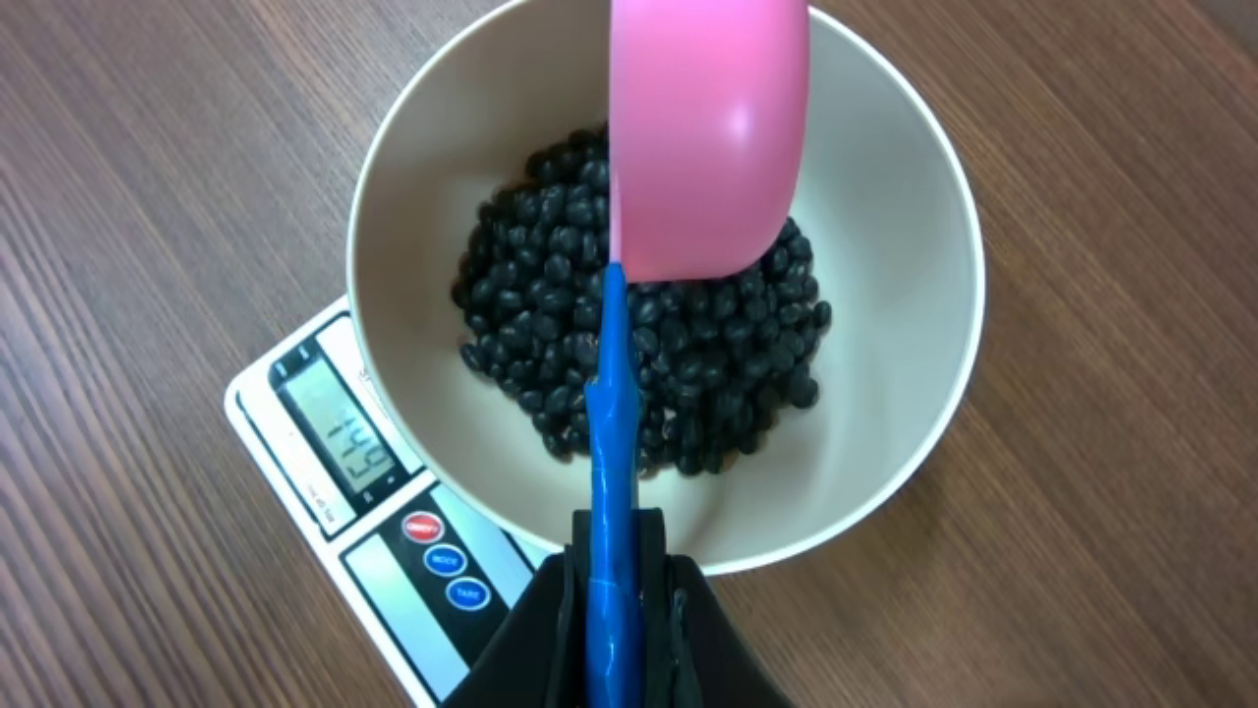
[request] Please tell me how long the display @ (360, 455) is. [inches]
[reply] About 2.0 in.
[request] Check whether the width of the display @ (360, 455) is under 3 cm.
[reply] Yes.
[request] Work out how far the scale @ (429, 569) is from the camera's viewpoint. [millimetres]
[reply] About 227 mm.
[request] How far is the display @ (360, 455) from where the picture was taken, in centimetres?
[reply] About 23.5 cm.
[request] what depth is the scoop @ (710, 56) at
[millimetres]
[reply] About 110 mm.
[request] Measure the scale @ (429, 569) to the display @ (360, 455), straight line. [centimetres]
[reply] About 4.9 cm.
